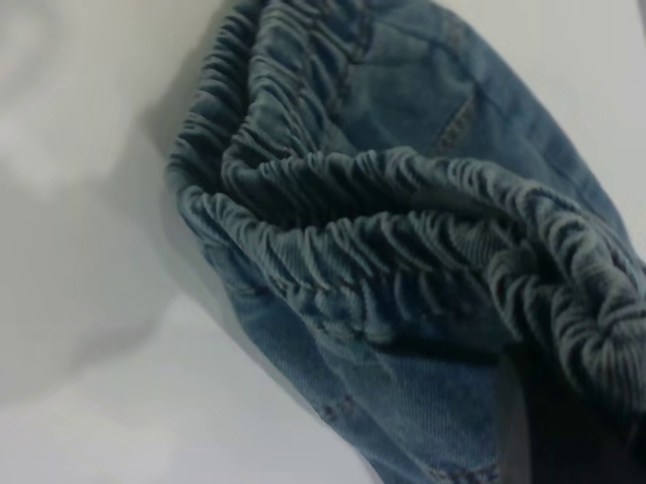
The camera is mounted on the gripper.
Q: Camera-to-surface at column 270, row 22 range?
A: 223mm
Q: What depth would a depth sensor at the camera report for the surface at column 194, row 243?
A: 222mm
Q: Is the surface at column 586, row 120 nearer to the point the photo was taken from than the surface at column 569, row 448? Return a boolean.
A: false
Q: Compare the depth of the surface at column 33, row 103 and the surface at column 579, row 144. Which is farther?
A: the surface at column 579, row 144
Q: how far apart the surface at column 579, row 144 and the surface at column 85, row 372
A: 309mm
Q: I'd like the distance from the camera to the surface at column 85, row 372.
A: 204mm
